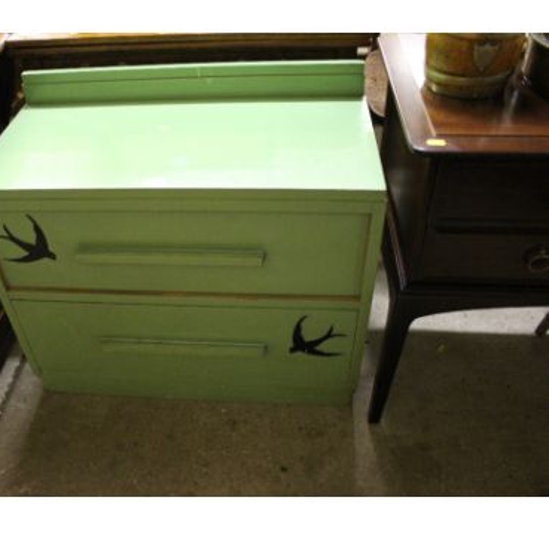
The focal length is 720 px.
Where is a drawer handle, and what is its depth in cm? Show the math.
Position in the image: (171, 256)
Edge pixels: (76, 256), (264, 258)
Size in the image = √((264 - 76)² + (258 - 256)²) = 188 px
Physical size ≈ 34.0 cm
Depth = focal length × physical size / size in the image = 720 × 34.0 / 188 = 130.2 cm
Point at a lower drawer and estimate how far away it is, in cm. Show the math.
Position in the image: (192, 351)
Edge pixels: (23, 342), (350, 357)
Size in the image = √((350 - 23)² + (357 - 342)²) = 327 px
Physical size ≈ 69.0 cm
Depth = focal length × physical size / size in the image = 720 × 69.0 / 327 = 151.9 cm
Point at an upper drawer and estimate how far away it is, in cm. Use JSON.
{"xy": [179, 252], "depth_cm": 130.6}
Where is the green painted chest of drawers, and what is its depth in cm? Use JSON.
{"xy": [186, 228], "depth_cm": 128.2}
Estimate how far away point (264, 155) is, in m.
1.282
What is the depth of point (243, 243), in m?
1.294
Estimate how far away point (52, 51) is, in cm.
161.1
